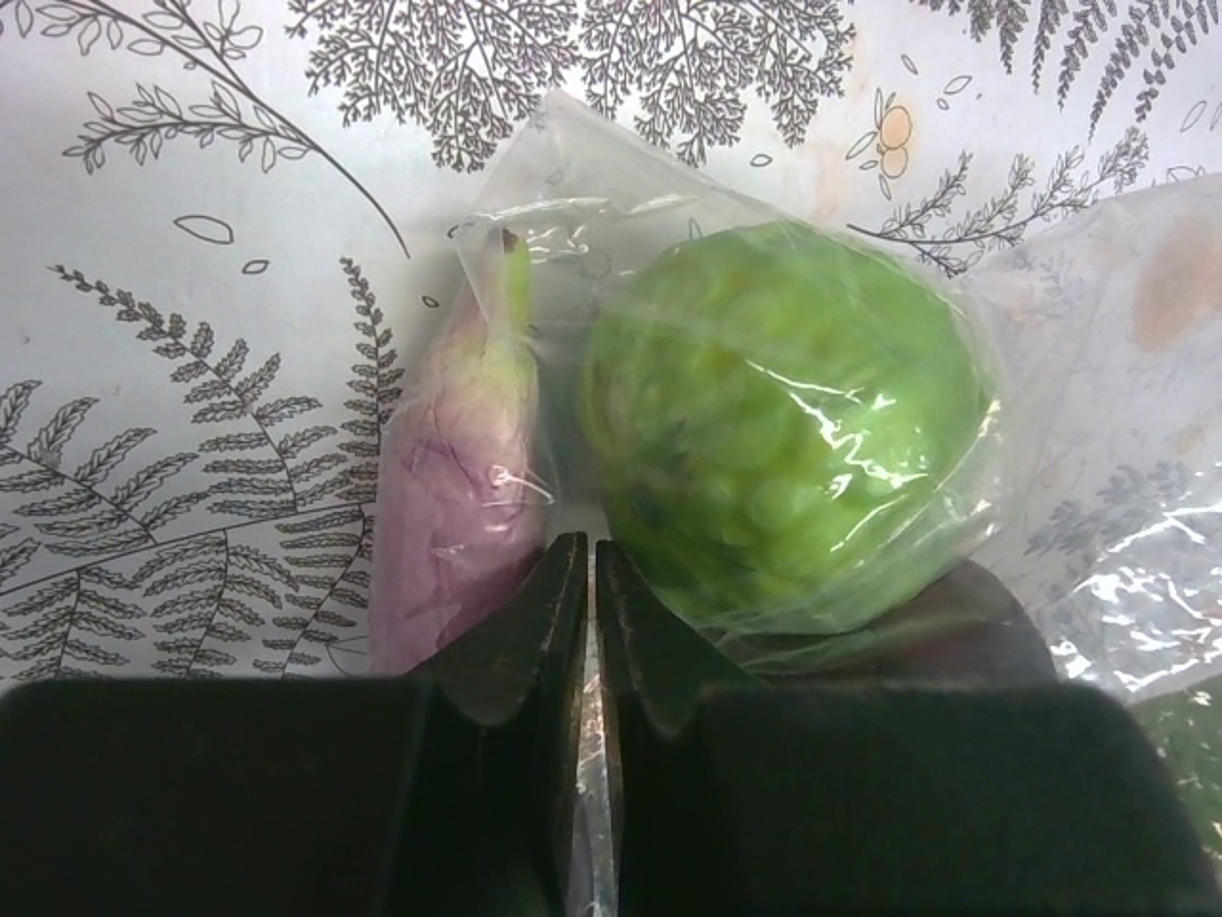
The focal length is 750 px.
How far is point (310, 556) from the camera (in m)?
0.15
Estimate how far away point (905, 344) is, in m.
0.12
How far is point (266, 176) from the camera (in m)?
0.12
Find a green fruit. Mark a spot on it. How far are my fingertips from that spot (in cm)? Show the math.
Where the fingertips would meet: pixel (589, 556), depth ≈ 14.9 cm
Green fruit: pixel (787, 396), depth ≈ 11.1 cm
Forward = object depth - fingertip depth = 11.1 - 14.9 = -3.8 cm
Right of the fingertips ≈ 3.0 cm
Down from the fingertips ≈ -2.8 cm
Total distance = sqrt(forward^2 + right^2 + down^2) = sqrt((-3.8)^2 + 3.0^2 + (-2.8)^2) = 5.6 cm
